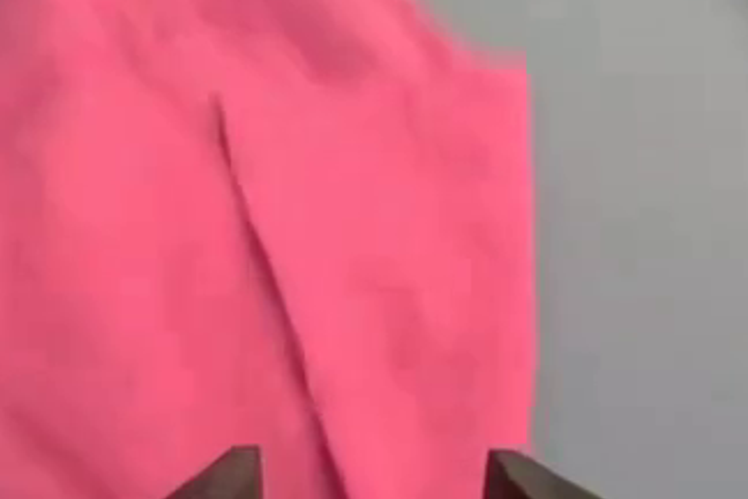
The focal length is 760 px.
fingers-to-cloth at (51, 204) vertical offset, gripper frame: 2.1 cm up
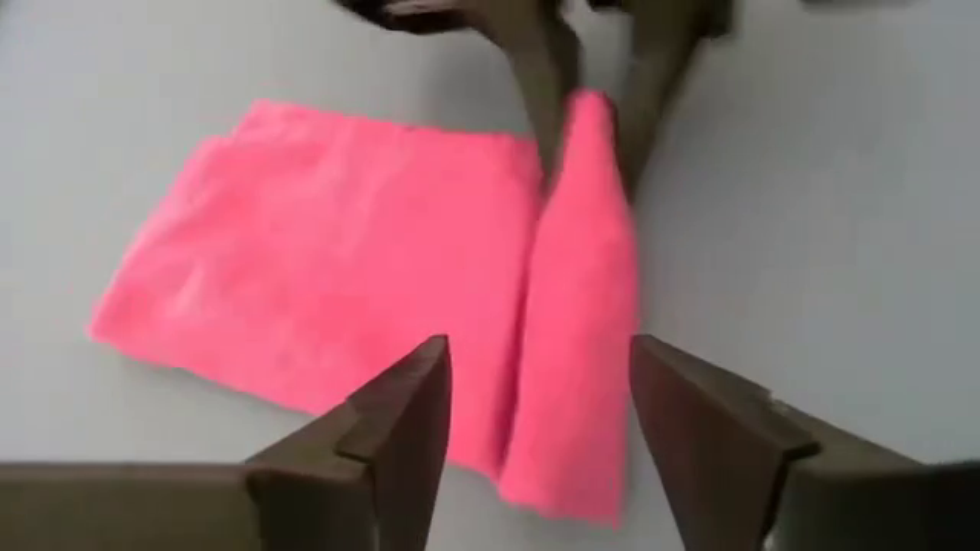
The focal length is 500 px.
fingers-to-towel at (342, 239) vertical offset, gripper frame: 0.4 cm up
